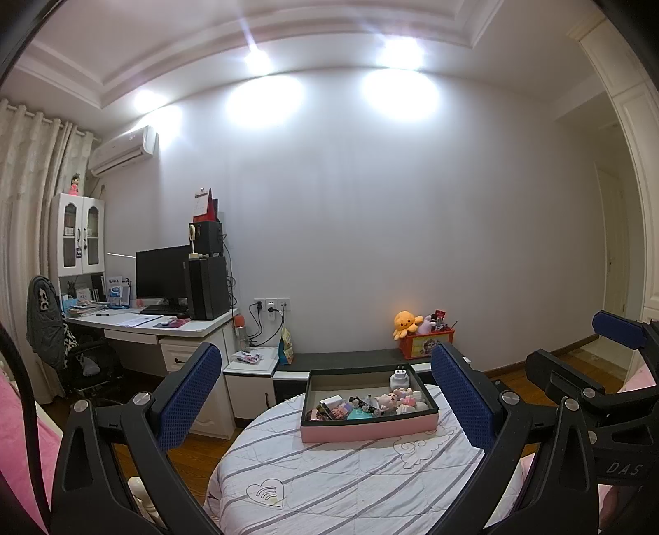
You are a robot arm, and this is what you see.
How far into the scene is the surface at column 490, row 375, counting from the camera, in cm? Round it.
155cm
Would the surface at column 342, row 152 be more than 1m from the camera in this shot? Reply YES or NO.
YES
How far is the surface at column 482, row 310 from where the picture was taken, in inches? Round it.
61in
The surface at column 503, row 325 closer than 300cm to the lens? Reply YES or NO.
YES
